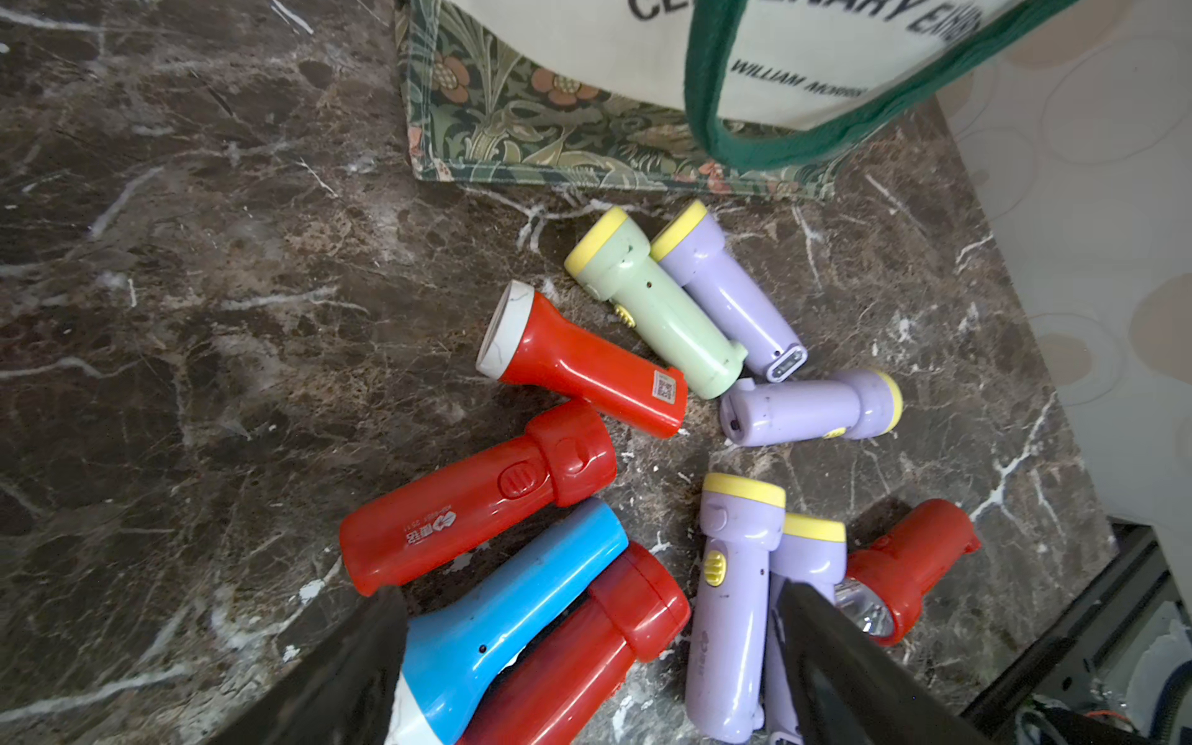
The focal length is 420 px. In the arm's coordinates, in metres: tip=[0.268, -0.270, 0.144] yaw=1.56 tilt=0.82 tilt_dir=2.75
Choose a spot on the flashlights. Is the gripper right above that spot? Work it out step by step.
Flashlights: at (477, 510)
Spot straight below the gripper: (495, 548)
Error right in the picture ≈ -0.015 m
Error up in the picture ≈ 0.019 m
Picture right, in the arm's axes = (cos(yaw), sin(yaw)) = (cos(1.56), sin(1.56)) = (0.011, 1.000)
Picture up, in the arm's axes = (-sin(yaw), cos(yaw)) = (-1.000, 0.011)
Move = error right × picture right + error up × picture up = -0.015 × (0.011, 1.000) + 0.019 × (-1.000, 0.011) = (-0.019, -0.015) m
New position = tip + move = (0.268, -0.270) + (-0.019, -0.015) = (0.249, -0.285) m
Distance to move = √((-0.019)² + (-0.015)²) = 0.024 m
Lined up (within 0.02 m)? 0.024 ≥ 0.02, so no
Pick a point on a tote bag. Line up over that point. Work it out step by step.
Tote bag: at (581, 51)
Spot straight below the gripper: (495, 548)
Error right in the picture ≈ 0.005 m
Error up in the picture ≈ 0.186 m
Picture right, in the arm's axes = (cos(yaw), sin(yaw)) = (cos(1.56), sin(1.56)) = (0.011, 1.000)
Picture up, in the arm's axes = (-sin(yaw), cos(yaw)) = (-1.000, 0.011)
Move = error right × picture right + error up × picture up = 0.005 × (0.011, 1.000) + 0.186 × (-1.000, 0.011) = (-0.186, 0.007) m
New position = tip + move = (0.268, -0.270) + (-0.186, 0.007) = (0.082, -0.263) m
Distance to move = √((-0.186)² + 0.007²) = 0.186 m
Already lined up (within 0.02 m)? 0.186 ≥ 0.02, so no
